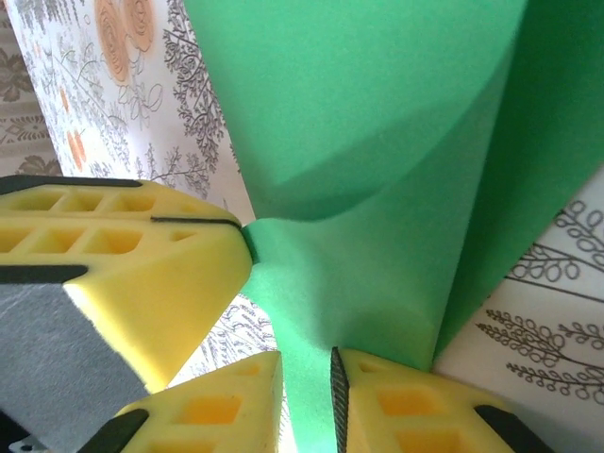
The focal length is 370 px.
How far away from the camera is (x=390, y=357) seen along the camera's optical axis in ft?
0.276

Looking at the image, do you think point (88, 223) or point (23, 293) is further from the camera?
point (88, 223)

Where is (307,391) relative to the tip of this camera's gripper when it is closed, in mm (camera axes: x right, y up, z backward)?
(0, -17, -24)

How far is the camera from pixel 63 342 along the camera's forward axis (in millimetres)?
72

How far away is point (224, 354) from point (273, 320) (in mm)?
78

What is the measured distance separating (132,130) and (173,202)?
0.109 metres

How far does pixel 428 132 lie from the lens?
0.199 feet

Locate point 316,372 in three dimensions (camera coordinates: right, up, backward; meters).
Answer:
(0.004, -0.044, -0.110)

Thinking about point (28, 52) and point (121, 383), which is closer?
point (121, 383)

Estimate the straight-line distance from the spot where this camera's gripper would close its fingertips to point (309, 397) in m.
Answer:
0.032

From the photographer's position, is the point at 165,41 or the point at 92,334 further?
the point at 165,41

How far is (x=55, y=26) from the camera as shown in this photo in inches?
9.79

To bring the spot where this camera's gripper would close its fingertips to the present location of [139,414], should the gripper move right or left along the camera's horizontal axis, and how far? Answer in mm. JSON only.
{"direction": "left", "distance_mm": 29}

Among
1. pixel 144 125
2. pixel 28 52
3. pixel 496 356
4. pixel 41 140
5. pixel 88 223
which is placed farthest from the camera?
pixel 41 140

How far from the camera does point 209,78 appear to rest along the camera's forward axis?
0.111 metres

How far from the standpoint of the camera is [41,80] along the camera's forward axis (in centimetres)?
37.0

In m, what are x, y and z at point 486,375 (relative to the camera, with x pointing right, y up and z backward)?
(0.033, -0.027, -0.067)

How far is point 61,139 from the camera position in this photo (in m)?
0.383

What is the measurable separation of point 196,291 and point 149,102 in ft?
0.346

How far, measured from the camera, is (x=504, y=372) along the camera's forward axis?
64 mm

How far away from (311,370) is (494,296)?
0.066 meters

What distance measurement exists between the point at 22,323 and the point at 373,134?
0.075m

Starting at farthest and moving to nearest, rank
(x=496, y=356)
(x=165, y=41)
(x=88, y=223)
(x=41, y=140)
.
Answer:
(x=41, y=140) > (x=165, y=41) > (x=88, y=223) > (x=496, y=356)

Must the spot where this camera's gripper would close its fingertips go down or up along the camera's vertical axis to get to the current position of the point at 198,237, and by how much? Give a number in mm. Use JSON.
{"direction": "up", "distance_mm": 33}

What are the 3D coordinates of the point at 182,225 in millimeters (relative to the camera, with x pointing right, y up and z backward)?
(-30, 0, -90)

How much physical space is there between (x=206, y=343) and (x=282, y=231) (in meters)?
0.127

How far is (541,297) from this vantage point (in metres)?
0.055
